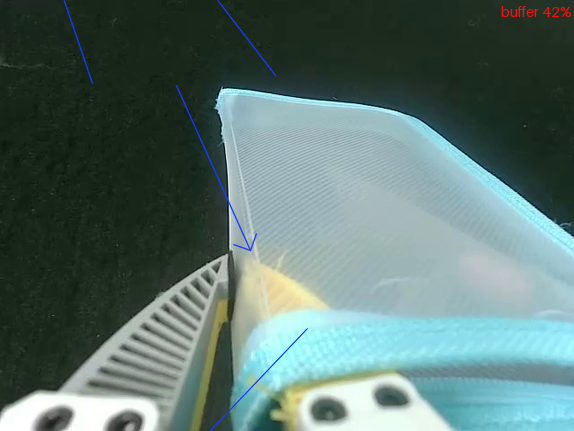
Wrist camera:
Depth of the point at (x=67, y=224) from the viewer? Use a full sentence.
From the viewpoint of this photo, the point at (x=67, y=224) is 23.8 cm away.

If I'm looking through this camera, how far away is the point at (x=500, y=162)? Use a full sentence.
From the viewpoint of this photo, the point at (x=500, y=162) is 29.2 cm away.

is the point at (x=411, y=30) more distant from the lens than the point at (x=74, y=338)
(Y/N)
Y

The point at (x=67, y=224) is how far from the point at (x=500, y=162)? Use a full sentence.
distance from the point at (x=500, y=162) to the point at (x=67, y=224) is roughly 28.9 cm

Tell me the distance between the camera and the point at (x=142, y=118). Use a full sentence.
Looking through the camera, the point at (x=142, y=118) is about 27.7 cm away.

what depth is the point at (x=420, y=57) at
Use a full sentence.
Looking through the camera, the point at (x=420, y=57) is about 33.2 cm away.

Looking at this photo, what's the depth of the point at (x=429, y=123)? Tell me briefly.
The point at (x=429, y=123) is at a depth of 30.1 cm.

